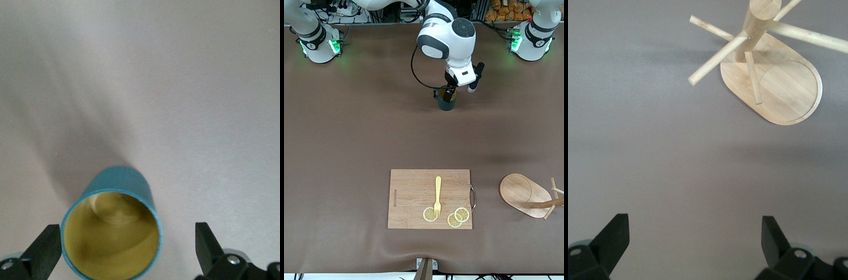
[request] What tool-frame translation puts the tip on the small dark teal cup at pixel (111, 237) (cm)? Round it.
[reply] 2 to the left, then 5 down, then 8 forward
